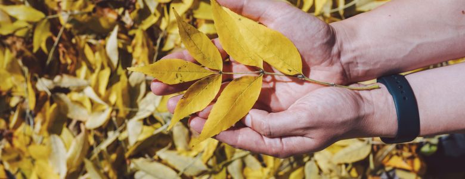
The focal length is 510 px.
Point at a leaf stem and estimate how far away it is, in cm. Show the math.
Pixel: (310, 80)
Edges: (222, 73), (377, 88)
Apparent size = sqrt((377 - 222)**2 + (88 - 73)**2) = 156 px
Physical size ~ 14.4 cm
Distance = focal length * physical size / apparent size = 510 * 14.4 / 156 = 47.1 cm
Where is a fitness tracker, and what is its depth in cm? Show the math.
Pixel: (402, 108)
Edges: (396, 74), (408, 141)
Apparent size = sqrt((408 - 396)**2 + (141 - 74)**2) = 68 px
Physical size ~ 6.7 cm
Distance = focal length * physical size / apparent size = 510 * 6.7 / 68 = 50.2 cm
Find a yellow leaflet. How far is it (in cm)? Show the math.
Pixel: (173, 71)
Edges: (127, 68), (216, 73)
Apparent size = sqrt((216 - 127)**2 + (73 - 68)**2) = 89 px
Physical size ~ 7.7 cm
Distance = focal length * physical size / apparent size = 510 * 7.7 / 89 = 44.1 cm
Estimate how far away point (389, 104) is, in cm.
51.1
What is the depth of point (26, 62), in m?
0.606
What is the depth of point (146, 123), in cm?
61.4
